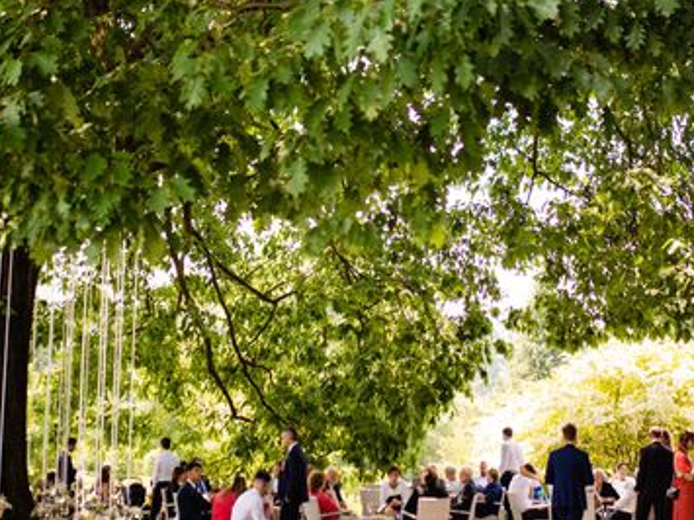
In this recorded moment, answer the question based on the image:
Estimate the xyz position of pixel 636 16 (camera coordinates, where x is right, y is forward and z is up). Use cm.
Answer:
(183, 823, 153)

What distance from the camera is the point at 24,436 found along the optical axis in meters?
14.0

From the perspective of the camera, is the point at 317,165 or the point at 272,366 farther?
the point at 272,366

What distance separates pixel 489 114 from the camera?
714 cm

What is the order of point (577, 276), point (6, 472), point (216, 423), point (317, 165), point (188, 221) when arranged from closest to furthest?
point (317, 165) < point (188, 221) < point (6, 472) < point (577, 276) < point (216, 423)

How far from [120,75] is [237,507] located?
7.50 metres

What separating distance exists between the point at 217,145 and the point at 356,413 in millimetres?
11886

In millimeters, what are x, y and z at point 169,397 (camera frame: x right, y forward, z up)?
(-3119, 23533, -2411)

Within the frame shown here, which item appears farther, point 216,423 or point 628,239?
point 216,423

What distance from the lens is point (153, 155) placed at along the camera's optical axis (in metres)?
7.77

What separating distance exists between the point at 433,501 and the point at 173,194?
36.7 ft

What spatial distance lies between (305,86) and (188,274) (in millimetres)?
13692

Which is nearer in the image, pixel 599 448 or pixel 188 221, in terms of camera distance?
pixel 188 221

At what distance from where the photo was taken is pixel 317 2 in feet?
22.4

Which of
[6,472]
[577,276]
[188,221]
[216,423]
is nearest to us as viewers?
[188,221]

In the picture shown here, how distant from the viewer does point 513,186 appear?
16186 mm

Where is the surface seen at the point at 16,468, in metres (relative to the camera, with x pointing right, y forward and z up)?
(-3.39, 13.84, -2.13)

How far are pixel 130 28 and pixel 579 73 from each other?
3.82 m

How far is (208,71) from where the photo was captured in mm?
7244

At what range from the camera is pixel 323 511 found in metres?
18.7

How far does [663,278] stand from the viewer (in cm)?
1541

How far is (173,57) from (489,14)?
218 centimetres

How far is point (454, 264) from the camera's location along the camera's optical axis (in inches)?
691
